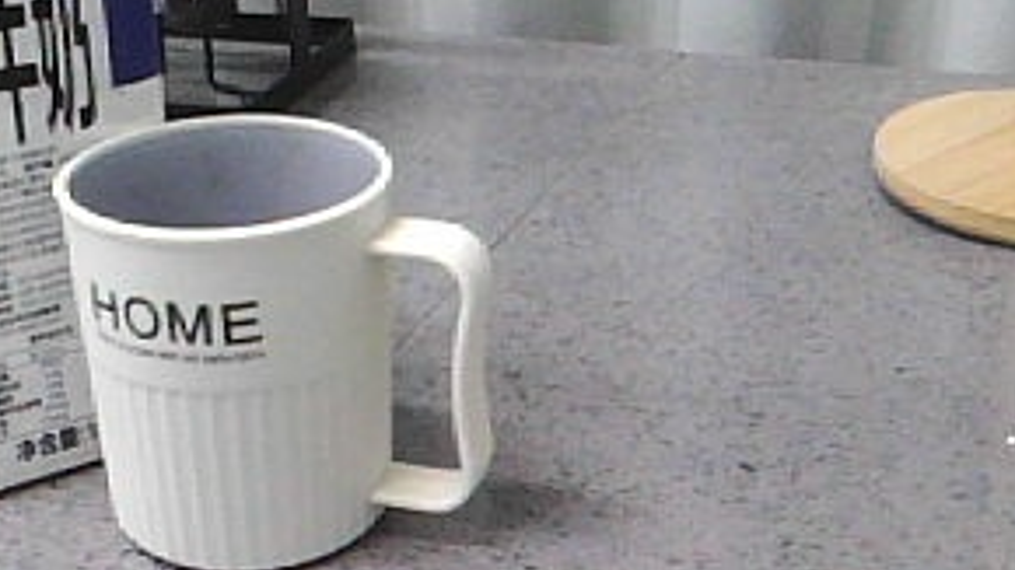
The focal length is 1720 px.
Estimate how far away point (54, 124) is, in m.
0.436
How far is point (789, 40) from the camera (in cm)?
80.4
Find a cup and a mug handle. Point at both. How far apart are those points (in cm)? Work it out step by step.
Cup: at (236, 243), depth ≈ 39.1 cm
Mug handle: at (432, 243), depth ≈ 41.0 cm
Offset in the image plane ≈ 4.6 cm
Depth offset = 41.0 − 39.1 = 1.9 cm
Distance = √(offset in the image plane² + depth offset²) = √(4.6² + 1.9²) = 5.0 cm
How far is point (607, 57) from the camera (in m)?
0.786
